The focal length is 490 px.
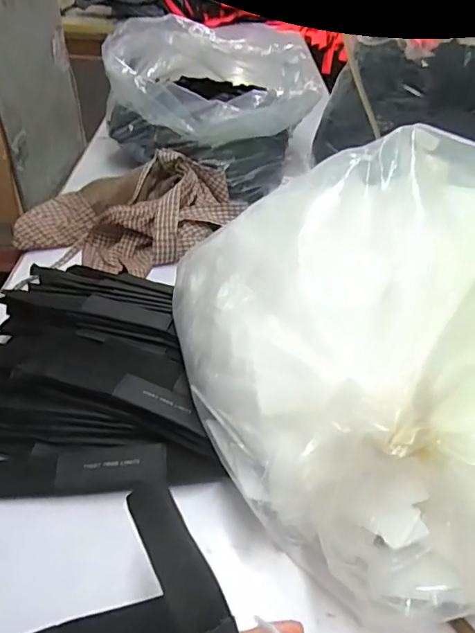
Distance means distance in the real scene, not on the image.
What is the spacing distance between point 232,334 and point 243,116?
56.1 centimetres

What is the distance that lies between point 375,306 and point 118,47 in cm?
81.2

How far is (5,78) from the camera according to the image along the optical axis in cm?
69.5

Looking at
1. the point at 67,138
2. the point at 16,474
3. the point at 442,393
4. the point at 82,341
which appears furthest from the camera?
the point at 67,138

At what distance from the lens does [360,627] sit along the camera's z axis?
1.293 ft

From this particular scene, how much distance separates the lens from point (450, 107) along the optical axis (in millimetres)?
818

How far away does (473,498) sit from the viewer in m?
0.386

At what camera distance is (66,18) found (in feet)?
7.060

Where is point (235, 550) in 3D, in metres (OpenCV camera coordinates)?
(-0.002, 0.210, 0.444)

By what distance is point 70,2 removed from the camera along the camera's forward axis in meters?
2.117

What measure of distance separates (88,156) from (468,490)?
937 millimetres

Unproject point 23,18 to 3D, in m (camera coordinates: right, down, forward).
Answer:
(-0.324, -0.450, 0.747)

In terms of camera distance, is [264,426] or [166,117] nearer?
[264,426]

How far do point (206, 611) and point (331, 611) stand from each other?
6.51 inches

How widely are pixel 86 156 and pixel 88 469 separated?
2.471ft

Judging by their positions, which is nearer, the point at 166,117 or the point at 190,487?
the point at 190,487

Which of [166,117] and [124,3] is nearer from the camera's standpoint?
[166,117]

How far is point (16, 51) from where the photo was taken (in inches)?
28.89

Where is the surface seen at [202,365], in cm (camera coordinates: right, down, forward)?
(-3.4, 4.7, 47.7)

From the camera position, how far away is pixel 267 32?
1.993 meters

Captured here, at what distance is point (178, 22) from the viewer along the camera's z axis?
0.977 metres

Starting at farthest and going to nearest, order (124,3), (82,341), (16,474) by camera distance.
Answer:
(124,3), (82,341), (16,474)

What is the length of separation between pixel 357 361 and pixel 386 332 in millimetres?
32
